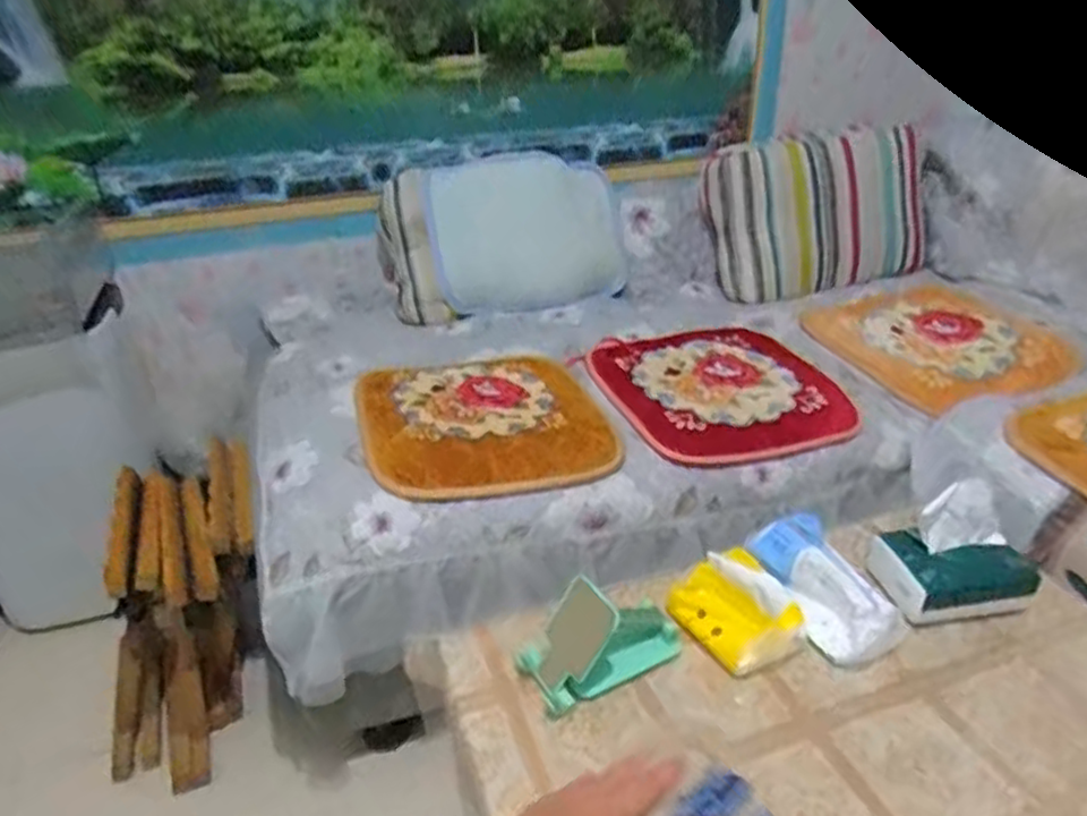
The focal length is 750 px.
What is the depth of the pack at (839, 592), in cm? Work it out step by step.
Edge pixels: (768, 525), (882, 655)
Actual span: about 16.2 cm
Apparent span = sqrt((882 - 768)^2 + (655 - 525)^2) = 173 px
Distance = focal length * actual span / apparent span = 750 * 16.2 / 173 = 70.2 cm
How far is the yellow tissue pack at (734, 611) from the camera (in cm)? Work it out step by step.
Edge pixels: (695, 564), (781, 659)
Actual span: about 11.7 cm
Apparent span = sqrt((781 - 695)^2 + (659 - 564)^2) = 128 px
Distance = focal length * actual span / apparent span = 750 * 11.7 / 128 = 68.6 cm
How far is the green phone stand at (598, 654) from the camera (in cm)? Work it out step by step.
Edge pixels: (519, 672), (652, 604)
Actual span: about 12.9 cm
Apparent span = sqrt((652 - 519)^2 + (672 - 604)^2) = 149 px
Distance = focal length * actual span / apparent span = 750 * 12.9 / 149 = 64.9 cm
